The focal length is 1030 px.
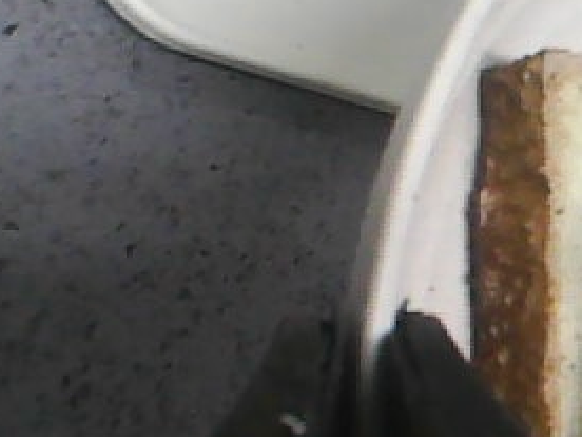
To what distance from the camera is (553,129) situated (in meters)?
0.150

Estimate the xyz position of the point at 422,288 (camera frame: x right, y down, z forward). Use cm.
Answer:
(1.9, 1.0, 15.3)

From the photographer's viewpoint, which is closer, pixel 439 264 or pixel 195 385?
pixel 439 264

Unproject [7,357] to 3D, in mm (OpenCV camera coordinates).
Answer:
(-54, 26, 205)

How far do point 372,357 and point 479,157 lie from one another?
0.178 ft

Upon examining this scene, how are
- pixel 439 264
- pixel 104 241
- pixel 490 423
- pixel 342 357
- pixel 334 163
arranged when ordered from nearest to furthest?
pixel 490 423 < pixel 342 357 < pixel 439 264 < pixel 104 241 < pixel 334 163

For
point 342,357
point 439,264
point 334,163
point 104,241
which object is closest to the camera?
point 342,357

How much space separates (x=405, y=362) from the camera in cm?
10.9

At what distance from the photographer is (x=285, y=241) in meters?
0.250

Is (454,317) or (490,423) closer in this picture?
(490,423)

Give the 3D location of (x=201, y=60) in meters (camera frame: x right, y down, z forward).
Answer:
(-0.021, -0.038, 0.247)

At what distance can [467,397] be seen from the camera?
0.324 ft

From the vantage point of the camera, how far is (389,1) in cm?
28.6

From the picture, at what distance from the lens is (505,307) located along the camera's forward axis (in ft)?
0.507

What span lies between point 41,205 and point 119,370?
3.7cm

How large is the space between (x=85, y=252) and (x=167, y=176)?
0.089ft

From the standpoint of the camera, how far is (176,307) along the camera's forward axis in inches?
8.99

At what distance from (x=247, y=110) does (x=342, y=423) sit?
144 mm

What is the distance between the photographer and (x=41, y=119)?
221mm

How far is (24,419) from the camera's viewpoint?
0.670 feet

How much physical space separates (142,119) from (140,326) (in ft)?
0.152

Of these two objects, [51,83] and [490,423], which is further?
[51,83]
